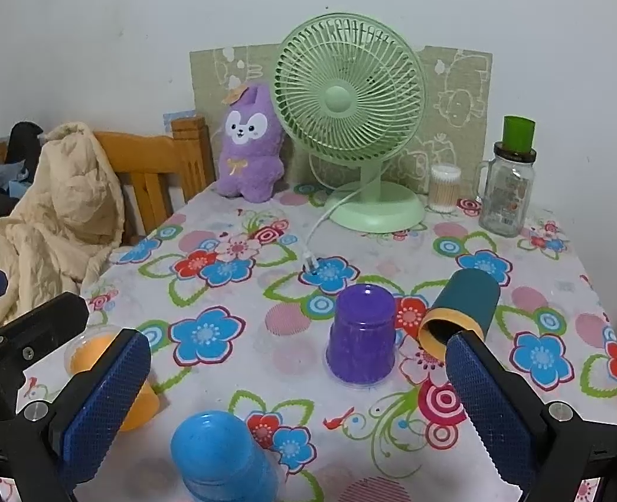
What's the 3D distance the blue cup located at <225, 466> to the purple cup located at <362, 336> (centimeters)? Leave out the unit. Answer: 15.5
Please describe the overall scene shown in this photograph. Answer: The photograph shows a table covered with a floral cloth, with black gripper fingers visible in the foreground. Cups of various colours are placed towards the front, while a plush toy, an electric fan, a small container of thin sticks and a lidded glass jar stand at the back. To the left, a wooden chair or bench is partly covered by a beige, padded-looking fabric item.
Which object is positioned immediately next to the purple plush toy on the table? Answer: The light green fan
is the purple cup located at <362, 336> further away than 18 centimetres from cam Answer: Yes
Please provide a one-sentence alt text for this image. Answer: A robotic gripper faces a table with a floral cloth, on which stand several colourful cups, a fan, a plush toy and a glass jar.
